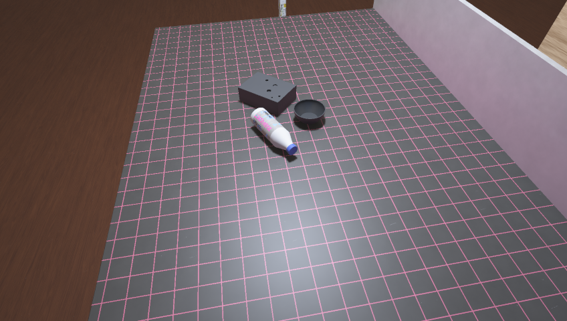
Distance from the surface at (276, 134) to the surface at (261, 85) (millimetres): 248 millimeters
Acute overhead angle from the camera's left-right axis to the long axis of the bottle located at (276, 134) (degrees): 56°
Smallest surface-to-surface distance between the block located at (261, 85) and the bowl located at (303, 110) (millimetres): 42 millimeters
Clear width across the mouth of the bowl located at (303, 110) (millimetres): 96 millimeters
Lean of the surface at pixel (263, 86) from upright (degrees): 90°
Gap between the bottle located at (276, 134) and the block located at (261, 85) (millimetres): 35 millimeters
